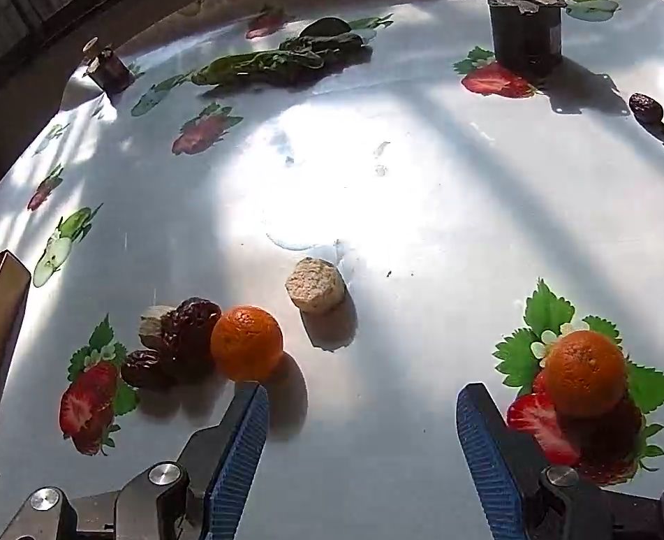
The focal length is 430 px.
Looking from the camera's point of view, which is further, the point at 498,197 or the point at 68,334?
the point at 68,334

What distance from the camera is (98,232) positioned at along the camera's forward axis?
1.102 ft

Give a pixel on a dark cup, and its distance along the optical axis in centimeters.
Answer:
[527,30], 26.0 centimeters

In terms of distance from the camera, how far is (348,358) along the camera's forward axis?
19.3 cm

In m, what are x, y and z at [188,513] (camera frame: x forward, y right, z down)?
(0.071, -0.029, 0.047)

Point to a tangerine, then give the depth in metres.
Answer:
(247,342), 0.183 metres

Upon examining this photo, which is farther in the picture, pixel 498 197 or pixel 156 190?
pixel 156 190

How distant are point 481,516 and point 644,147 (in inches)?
9.19

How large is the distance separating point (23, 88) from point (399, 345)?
190.7 centimetres

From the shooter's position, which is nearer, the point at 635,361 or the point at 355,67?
the point at 635,361

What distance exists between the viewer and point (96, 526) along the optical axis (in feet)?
0.211

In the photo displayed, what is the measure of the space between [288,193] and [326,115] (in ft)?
0.288

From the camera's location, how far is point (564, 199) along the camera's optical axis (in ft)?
0.678

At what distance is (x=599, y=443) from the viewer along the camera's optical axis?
133 millimetres

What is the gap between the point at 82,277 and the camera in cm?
30.5

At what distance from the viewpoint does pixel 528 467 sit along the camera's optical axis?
78mm

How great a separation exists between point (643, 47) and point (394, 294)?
1.031 feet

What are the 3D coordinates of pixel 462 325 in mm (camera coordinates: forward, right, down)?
(185, 58, 25)

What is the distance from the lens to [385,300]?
8.11 inches
